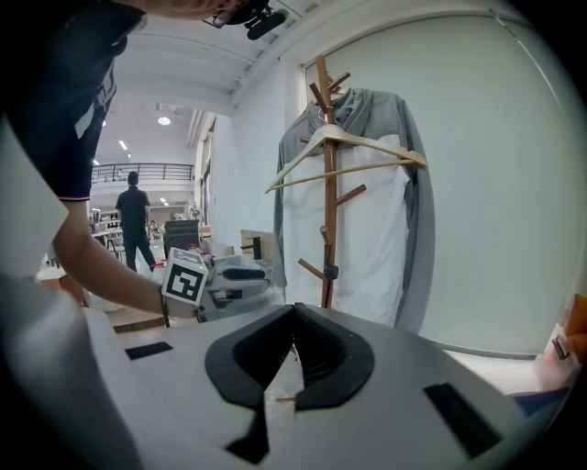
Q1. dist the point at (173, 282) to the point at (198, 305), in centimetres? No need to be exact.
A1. ~5 centimetres

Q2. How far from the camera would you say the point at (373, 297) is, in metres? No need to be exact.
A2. I'd estimate 0.32 metres.

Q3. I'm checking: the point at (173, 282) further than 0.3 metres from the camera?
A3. No

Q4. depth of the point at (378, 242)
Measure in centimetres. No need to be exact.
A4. 31 centimetres, roughly.

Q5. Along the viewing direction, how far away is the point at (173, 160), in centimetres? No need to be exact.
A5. Depth: 413 centimetres.

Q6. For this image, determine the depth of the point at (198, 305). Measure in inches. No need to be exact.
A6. I'd estimate 7 inches.

